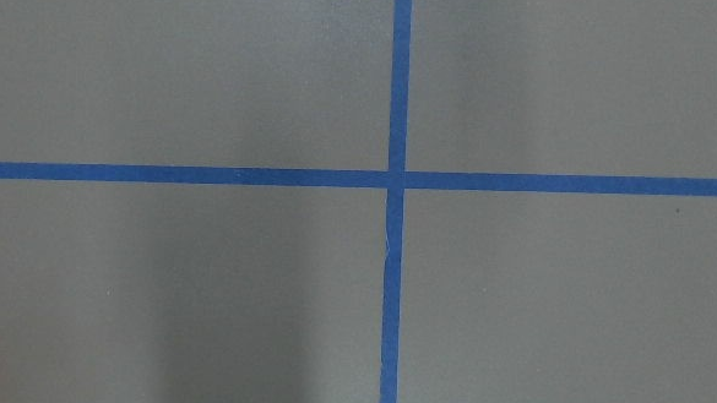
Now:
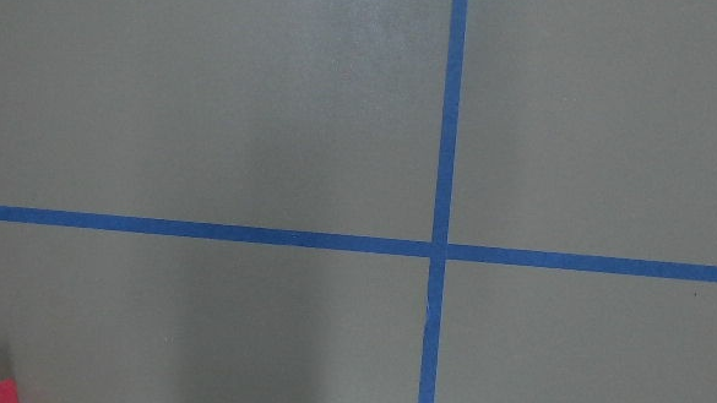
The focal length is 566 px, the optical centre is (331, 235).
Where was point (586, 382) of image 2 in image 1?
[561, 313]
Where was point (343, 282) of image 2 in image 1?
[295, 220]
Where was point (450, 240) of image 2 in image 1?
[408, 168]
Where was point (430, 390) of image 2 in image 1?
[394, 330]
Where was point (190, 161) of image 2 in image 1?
[121, 98]
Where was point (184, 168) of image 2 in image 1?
[115, 106]
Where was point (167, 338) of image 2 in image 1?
[110, 291]
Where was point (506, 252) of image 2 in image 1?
[469, 177]
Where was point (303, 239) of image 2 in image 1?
[248, 176]
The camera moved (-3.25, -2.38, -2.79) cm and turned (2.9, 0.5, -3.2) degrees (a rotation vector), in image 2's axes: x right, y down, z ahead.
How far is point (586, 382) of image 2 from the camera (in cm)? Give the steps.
Match in image 1: (561, 313)
Lens distortion: small
Without the rotation = (561, 313) rotated by (-2.9, -0.5, 3.2) degrees = (552, 355)
Shift in x = 552 - 586 = -34 px
Pixels from centre = 552 - 331 = 221 px
Depth = (focal length * move right - pixels from centre * move ahead) / shift = (566 * (-3.25) - 221 * (-2.79)) / (-34) = (-1839.5 - (-616.59)) / (-34) = -1222.91 / (-34) = 36.0 cm
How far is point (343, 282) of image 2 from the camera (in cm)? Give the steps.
Match in image 1: (295, 220)
Lens distortion: small
Without the rotation = (295, 220) rotated by (-2.9, -0.5, 3.2) degrees = (290, 247)
Shift in x = 290 - 343 = -53 px
Pixels from centre = 290 - 331 = -41 px
Depth = (focal length * move right - pixels from centre * move ahead) / shift = (566 * (-3.25) - (-41) * (-2.79)) / (-53) = (-1839.5 - 114.39) / (-53) = -1953.89 / (-53) = 36.9 cm
